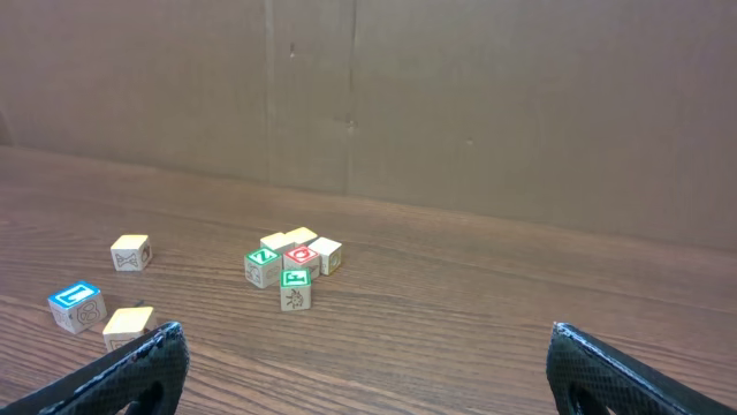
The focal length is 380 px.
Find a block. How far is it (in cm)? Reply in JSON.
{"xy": [75, 303], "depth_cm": 33.2}
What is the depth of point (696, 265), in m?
0.528
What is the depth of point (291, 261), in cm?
41.4
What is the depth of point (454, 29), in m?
0.511
